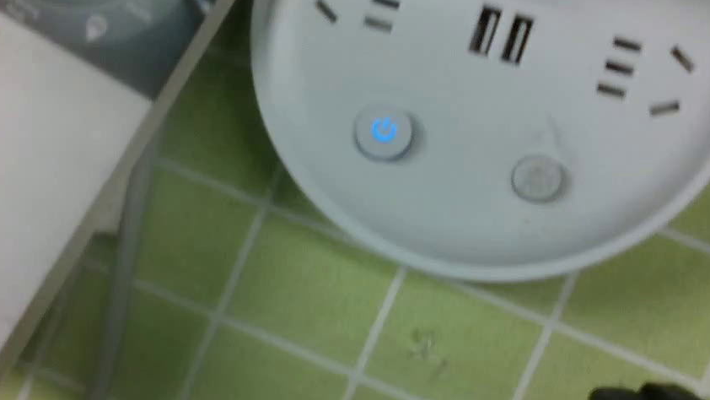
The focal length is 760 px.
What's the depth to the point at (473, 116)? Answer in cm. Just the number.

20.4

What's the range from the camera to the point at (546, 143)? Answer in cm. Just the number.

20.3

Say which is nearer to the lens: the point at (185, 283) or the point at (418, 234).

point at (418, 234)

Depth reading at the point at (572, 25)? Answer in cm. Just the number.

20.3

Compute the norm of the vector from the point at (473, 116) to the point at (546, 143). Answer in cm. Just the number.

2.1

